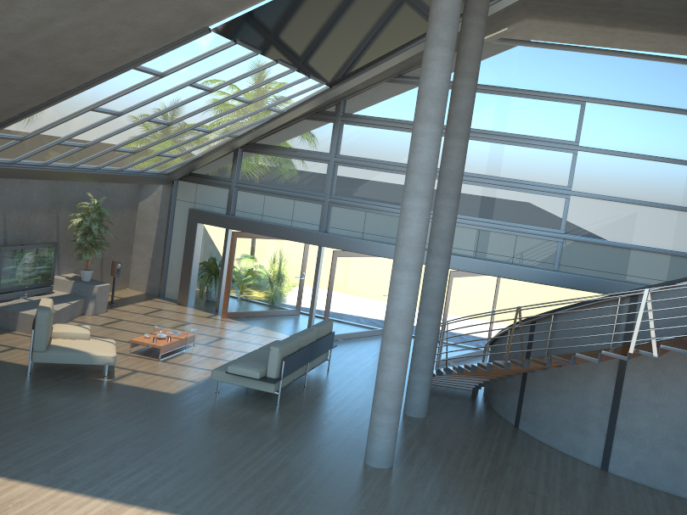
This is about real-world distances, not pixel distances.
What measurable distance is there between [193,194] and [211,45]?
7836 mm

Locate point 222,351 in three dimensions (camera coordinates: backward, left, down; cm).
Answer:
(-1422, 224, 176)

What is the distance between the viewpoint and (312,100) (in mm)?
14916

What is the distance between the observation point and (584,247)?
48.7ft

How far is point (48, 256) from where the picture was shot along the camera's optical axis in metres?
15.2

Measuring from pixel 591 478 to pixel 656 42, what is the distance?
9.26m

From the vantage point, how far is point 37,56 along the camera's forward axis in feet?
29.7

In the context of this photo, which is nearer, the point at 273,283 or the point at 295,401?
the point at 295,401

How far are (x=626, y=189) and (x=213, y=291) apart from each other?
380 inches

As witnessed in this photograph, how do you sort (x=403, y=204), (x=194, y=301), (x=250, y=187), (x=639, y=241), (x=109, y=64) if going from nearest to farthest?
(x=403, y=204) < (x=109, y=64) < (x=639, y=241) < (x=250, y=187) < (x=194, y=301)

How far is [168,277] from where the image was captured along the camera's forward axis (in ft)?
60.3

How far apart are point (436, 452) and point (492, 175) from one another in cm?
667

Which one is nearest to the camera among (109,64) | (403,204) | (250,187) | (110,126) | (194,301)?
(403,204)

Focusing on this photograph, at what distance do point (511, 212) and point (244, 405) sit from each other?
22.7 feet

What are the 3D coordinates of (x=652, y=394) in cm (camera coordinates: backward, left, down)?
(-1009, -420, 186)

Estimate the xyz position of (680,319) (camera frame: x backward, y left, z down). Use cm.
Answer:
(-985, -449, 83)

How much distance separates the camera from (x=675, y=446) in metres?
9.93

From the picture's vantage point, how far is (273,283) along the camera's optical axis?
17853 mm

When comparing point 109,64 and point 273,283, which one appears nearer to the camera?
point 109,64

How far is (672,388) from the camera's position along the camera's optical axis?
9.92 m

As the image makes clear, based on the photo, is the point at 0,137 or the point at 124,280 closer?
the point at 0,137

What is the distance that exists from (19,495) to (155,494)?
132 cm

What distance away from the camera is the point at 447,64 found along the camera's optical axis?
356 inches
